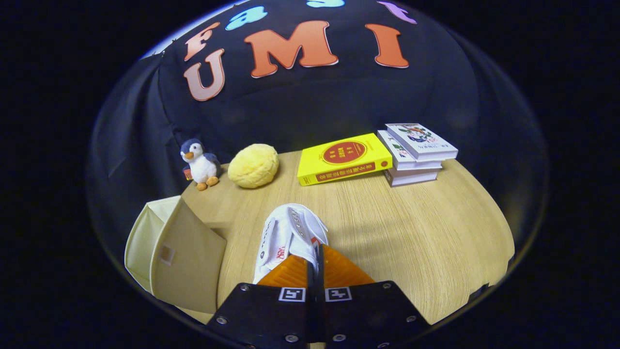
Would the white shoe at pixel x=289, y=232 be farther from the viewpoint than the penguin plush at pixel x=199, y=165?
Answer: Nope.
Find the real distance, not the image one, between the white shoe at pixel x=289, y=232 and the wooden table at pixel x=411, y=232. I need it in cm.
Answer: 26.7 cm.
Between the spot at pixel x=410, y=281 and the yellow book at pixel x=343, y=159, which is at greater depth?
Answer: The yellow book at pixel x=343, y=159.
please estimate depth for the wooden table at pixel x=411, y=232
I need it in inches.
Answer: 10.7 in.
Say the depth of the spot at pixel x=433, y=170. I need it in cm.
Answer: 36.6 cm.
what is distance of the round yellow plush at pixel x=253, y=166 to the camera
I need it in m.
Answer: 0.431 m.
